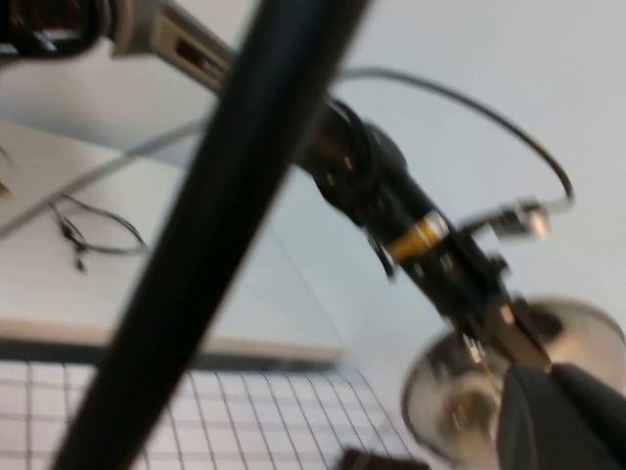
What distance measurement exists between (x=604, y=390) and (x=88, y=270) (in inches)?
33.05

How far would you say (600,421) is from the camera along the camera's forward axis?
0.306 ft

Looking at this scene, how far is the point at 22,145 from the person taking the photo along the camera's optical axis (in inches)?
41.64

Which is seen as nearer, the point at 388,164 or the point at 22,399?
the point at 388,164

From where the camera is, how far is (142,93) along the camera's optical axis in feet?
3.915

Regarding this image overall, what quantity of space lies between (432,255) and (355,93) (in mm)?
712

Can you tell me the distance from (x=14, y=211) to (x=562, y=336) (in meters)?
0.775

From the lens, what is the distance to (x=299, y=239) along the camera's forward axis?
3.890 ft

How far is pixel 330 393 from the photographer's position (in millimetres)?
884

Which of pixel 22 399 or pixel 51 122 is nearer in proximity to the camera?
pixel 22 399

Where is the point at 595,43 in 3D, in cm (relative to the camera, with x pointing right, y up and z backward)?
(34.2, 24.6, -72.0)

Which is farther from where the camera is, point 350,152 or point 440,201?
point 440,201

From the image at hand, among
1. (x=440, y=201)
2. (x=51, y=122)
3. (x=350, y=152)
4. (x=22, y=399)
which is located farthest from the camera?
(x=51, y=122)

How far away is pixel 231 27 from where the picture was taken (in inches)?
42.70

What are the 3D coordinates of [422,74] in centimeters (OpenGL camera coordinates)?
(17.6, 27.5, -94.9)

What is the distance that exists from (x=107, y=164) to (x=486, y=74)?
712 millimetres

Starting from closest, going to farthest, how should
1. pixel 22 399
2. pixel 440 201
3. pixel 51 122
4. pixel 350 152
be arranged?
pixel 350 152, pixel 22 399, pixel 440 201, pixel 51 122

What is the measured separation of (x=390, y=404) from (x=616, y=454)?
857mm

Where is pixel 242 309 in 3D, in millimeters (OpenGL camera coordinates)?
(-112, -101, -961)

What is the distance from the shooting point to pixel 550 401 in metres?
0.097

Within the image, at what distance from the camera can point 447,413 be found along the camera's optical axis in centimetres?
52.2

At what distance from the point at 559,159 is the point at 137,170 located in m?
0.795

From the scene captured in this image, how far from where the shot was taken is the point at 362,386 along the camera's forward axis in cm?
93.7
